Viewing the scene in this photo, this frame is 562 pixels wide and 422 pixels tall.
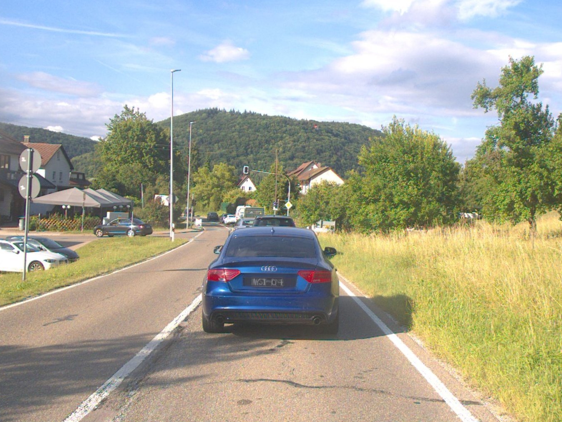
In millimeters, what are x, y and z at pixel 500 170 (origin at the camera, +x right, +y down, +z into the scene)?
(10906, -1921, 33067)

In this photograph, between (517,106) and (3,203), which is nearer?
(517,106)

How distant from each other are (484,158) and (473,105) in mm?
3039

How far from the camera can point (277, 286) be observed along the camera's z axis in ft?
26.8

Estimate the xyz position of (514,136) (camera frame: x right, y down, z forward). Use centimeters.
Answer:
(1028, -313, 2940)

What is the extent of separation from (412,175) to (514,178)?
20.1 ft

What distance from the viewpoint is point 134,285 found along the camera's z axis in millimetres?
15151

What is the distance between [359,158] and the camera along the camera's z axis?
122 feet

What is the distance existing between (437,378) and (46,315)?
6547mm

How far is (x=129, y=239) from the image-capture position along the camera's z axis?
46693 mm

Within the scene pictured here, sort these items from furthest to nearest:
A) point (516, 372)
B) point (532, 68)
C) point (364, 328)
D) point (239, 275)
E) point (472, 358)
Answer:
point (532, 68), point (364, 328), point (239, 275), point (472, 358), point (516, 372)

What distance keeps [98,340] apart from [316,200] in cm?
6022

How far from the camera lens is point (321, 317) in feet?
26.3

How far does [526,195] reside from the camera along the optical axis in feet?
103

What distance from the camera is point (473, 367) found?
6.84 m

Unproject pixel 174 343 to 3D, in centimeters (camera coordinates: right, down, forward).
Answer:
(-130, 154, 828)

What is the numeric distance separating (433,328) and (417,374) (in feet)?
7.41

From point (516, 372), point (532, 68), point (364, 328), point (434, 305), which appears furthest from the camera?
point (532, 68)

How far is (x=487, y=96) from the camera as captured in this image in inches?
1225

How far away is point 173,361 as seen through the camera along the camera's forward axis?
731 cm

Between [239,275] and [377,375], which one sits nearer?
[377,375]

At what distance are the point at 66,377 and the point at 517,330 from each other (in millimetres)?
5096

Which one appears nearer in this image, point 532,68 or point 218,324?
point 218,324
